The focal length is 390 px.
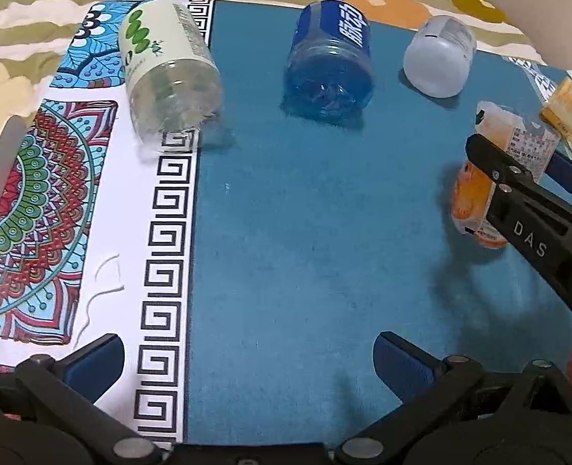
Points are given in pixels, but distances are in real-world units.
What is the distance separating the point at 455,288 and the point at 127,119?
257mm

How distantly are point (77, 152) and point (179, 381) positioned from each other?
0.169 metres

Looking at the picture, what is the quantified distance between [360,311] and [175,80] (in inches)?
6.92

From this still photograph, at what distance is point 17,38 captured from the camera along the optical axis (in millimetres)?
544

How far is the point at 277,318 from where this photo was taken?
0.698 feet

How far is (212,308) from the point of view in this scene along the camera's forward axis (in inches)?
8.20

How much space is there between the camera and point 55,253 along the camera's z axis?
0.658 ft

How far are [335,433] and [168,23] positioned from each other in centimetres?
27.2

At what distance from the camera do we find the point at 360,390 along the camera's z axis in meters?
0.202

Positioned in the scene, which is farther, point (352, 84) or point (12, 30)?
point (12, 30)

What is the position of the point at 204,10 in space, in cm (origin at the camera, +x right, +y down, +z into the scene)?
(-7.5, -22.2, 33.5)

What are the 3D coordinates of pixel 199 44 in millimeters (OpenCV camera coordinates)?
(-54, -123, 228)

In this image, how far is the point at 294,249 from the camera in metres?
0.234

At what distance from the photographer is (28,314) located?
0.584ft

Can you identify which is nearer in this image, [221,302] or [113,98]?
[221,302]

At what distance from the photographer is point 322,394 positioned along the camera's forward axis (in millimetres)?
197

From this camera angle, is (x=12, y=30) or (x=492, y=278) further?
(x=12, y=30)

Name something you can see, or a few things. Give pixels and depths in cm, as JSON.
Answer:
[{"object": "patterned mat", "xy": [49, 210], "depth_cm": 21.1}, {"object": "orange cup", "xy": [478, 199], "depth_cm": 21.9}, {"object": "teal cloth", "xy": [309, 225], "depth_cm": 24.3}]
